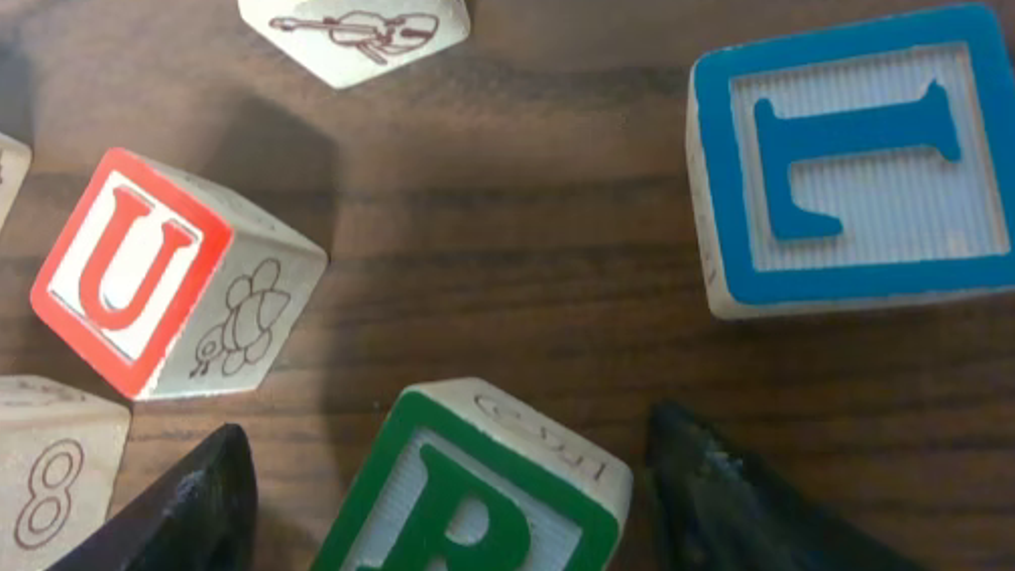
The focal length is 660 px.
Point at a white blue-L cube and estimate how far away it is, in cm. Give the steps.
Position in the image: (868, 194)
Edges: (842, 26), (889, 305)
Size in pixels = sqrt((889 - 842)^2 + (305 - 26)^2) = 283 px
True size ≈ 3.1 cm
Distance from the camera = focal length * true size / size in pixels = 660 * 3.1 / 283 = 7.2 cm
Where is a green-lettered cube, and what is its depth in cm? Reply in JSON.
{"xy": [487, 499], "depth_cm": 7.6}
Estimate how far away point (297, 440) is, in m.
0.118
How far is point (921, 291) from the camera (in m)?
0.066
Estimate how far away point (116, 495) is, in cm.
12.9
